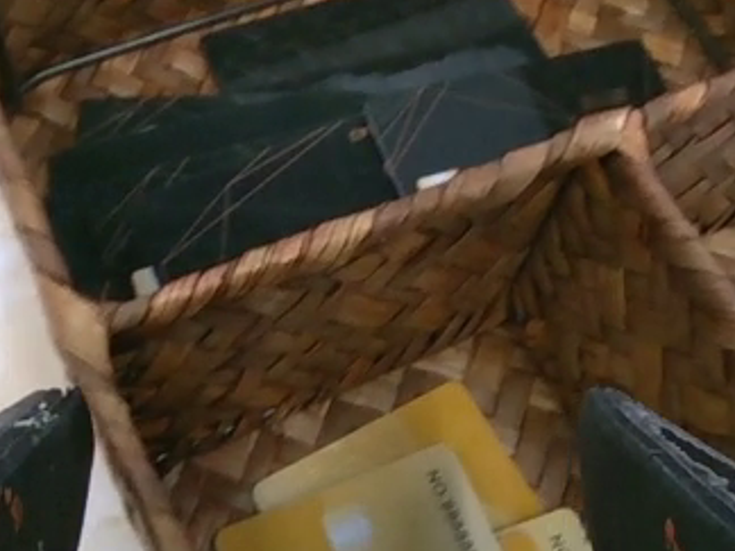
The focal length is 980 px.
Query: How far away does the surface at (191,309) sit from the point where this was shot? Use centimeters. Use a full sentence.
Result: The distance between the lens and the surface at (191,309) is 14.9 centimeters.
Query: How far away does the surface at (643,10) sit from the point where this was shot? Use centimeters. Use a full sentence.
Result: The distance between the lens and the surface at (643,10) is 27.6 centimeters.
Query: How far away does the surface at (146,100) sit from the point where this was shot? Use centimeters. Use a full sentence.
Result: The distance between the lens and the surface at (146,100) is 24.5 centimeters.
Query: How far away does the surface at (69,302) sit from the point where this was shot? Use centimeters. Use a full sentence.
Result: The distance between the lens and the surface at (69,302) is 14.3 centimeters.
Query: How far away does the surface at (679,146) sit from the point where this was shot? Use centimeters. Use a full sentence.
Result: The distance between the lens and the surface at (679,146) is 18.7 centimeters.
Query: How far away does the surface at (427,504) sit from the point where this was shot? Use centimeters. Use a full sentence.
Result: The distance between the lens and the surface at (427,504) is 20.5 centimeters.
